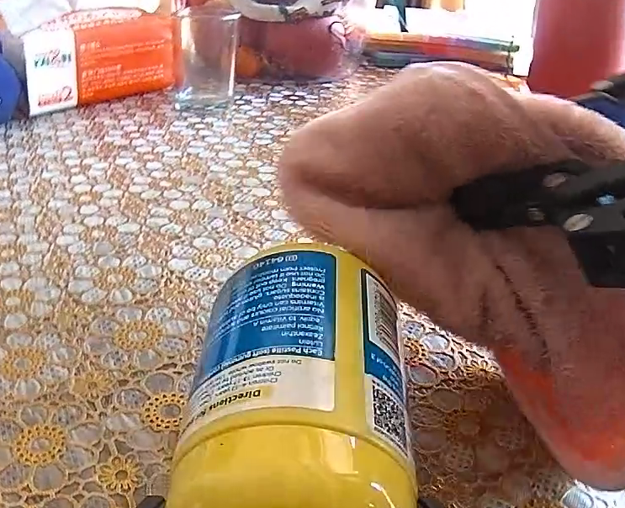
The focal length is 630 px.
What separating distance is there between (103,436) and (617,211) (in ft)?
0.57

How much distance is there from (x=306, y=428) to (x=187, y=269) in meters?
0.18

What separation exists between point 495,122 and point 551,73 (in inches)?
17.22

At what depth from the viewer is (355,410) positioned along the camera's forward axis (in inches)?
5.18

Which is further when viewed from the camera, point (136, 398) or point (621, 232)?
point (136, 398)

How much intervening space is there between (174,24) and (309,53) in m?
0.14

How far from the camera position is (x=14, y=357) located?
231 mm

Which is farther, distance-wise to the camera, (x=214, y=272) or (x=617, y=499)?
(x=214, y=272)

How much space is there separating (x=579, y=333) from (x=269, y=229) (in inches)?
7.51

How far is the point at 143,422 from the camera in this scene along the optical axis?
209 mm

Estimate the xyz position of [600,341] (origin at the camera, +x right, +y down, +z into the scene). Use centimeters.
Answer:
(8.4, 2.3, 17.0)

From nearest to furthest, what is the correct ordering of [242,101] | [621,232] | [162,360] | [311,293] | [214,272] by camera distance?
[621,232] → [311,293] → [162,360] → [214,272] → [242,101]

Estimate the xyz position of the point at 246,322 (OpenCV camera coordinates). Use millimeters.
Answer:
(-17, 18, 163)

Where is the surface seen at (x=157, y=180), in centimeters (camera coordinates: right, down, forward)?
(-9.3, -4.7, 37.6)

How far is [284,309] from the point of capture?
0.16 metres

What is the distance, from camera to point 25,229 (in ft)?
1.05

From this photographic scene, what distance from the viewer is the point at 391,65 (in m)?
0.66

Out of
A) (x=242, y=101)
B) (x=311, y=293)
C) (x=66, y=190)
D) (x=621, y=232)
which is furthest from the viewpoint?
(x=242, y=101)

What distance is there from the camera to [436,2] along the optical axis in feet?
5.07

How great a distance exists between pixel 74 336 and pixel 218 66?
0.992 feet

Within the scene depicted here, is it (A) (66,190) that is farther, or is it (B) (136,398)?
(A) (66,190)

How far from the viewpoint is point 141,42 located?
49.7cm

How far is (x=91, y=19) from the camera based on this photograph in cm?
47.2
